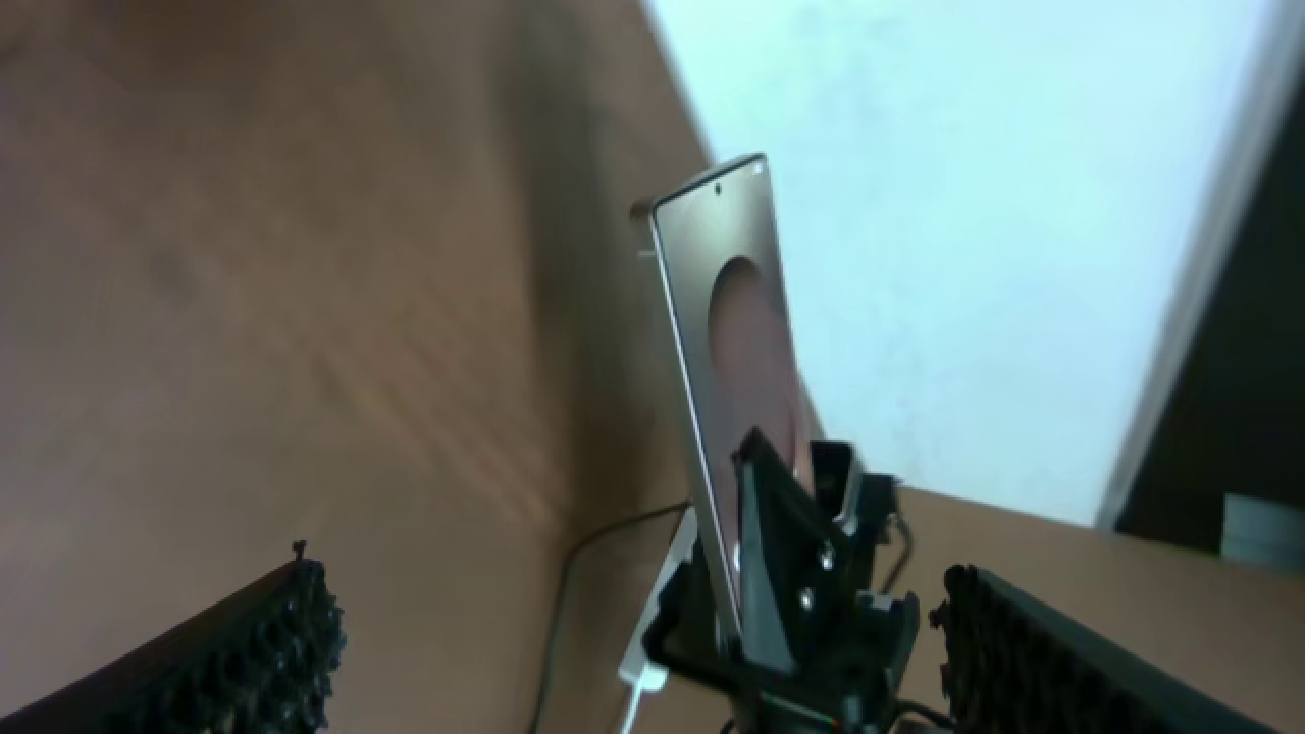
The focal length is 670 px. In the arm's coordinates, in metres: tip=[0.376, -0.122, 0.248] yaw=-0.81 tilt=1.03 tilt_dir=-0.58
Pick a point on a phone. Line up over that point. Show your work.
Phone: at (708, 255)
Going straight down, the gripper lands at: (14, 358)
Error right in the image ~ 0.125 m
Error up in the image ~ 0.037 m
Image right, in the arm's axes = (cos(yaw), sin(yaw)) = (cos(-0.81), sin(-0.81)) = (0.689, -0.724)
Image up, in the arm's axes = (-sin(yaw), cos(yaw)) = (0.724, 0.689)
Move = error right * image right + error up * image up = 0.125 * (0.689, -0.724) + 0.037 * (0.724, 0.689) = (0.113, -0.065) m
Target = tip + move = (0.376, -0.122) + (0.113, -0.065) = (0.489, -0.187) m
Length of the move = sqrt(0.113**2 + (-0.065)**2) = 0.130 m
Lined up already (within 0.02 m)? 0.130 >= 0.02, so no
